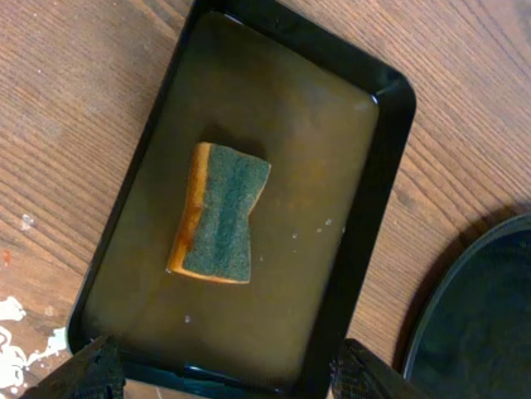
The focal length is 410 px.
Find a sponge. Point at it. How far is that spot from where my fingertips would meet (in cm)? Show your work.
Where the fingertips would meet: at (223, 359), depth: about 9.5 cm
Sponge: at (228, 174), depth: about 28.1 cm
Forward = object depth - fingertip depth = 28.1 - 9.5 = 18.6 cm
Right of the fingertips: about 0.2 cm
Down from the fingertips: about -6.1 cm
Total distance = sqrt(forward^2 + right^2 + down^2) = sqrt(18.6^2 + 0.2^2 + (-6.1)^2) = 19.6 cm
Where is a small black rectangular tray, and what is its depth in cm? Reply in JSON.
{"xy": [288, 23], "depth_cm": 29.7}
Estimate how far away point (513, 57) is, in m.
0.405
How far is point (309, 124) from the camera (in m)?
0.331
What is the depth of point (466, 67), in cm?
38.7
